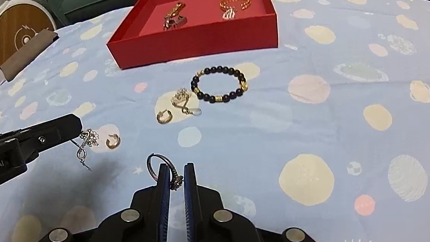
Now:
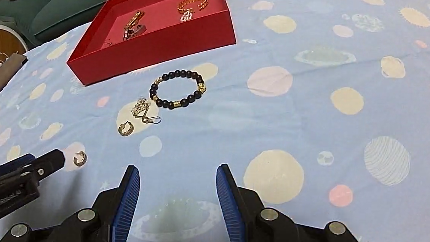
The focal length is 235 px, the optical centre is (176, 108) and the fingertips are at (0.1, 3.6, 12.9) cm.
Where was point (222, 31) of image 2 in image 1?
[265, 33]
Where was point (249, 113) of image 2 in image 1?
[288, 117]
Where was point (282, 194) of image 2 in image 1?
[314, 197]
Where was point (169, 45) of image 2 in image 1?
[211, 41]
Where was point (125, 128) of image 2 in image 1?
[163, 116]
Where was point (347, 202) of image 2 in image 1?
[369, 211]
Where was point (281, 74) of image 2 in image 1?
[319, 84]
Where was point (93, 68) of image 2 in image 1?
[132, 53]
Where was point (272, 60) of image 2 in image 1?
[312, 68]
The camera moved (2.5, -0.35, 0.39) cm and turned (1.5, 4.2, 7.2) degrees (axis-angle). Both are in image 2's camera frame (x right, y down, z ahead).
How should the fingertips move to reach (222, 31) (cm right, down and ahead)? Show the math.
Same point in image 1: (265, 33)
Lens distortion: too large to triangulate
Estimated depth ≈ 27.2 cm
Right of the camera ≈ 5.7 cm
Down from the camera ≈ -9.5 cm
From the fingertips = (right, down, depth) − fingertips = (5.7, -9.5, 27.2) − (0.1, 3.6, 12.9) = (5.6, -13.1, 14.3) cm
Between the fingers? no
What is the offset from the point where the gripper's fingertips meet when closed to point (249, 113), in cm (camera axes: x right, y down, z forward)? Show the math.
Same point in image 1: (288, 117)
Lens distortion: too large to triangulate
Estimated depth ≈ 21.2 cm
Right of the camera ≈ 6.8 cm
Down from the camera ≈ 0.4 cm
From the fingertips = (right, down, depth) − fingertips = (6.8, 0.4, 21.2) − (0.1, 3.6, 12.9) = (6.7, -3.2, 8.3) cm
Between the fingers? no
